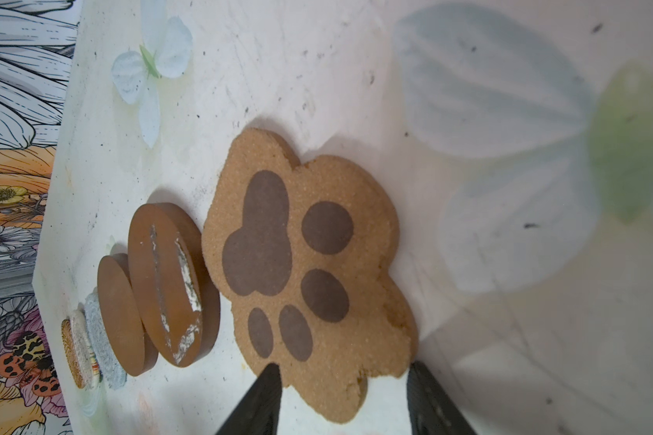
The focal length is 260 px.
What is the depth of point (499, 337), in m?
0.080
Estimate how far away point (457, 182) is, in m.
0.080
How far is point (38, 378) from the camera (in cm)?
60.4
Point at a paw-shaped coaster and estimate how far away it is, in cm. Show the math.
Position in the image: (301, 236)
Endpoints: (283, 140), (332, 420)
Span in the image = sqrt((332 - 283)^2 + (420 - 140)^2) = 284 px
Physical span: about 11.6 cm
Distance from the camera = focal length * physical span / span in the image = 260 * 11.6 / 284 = 10.6 cm
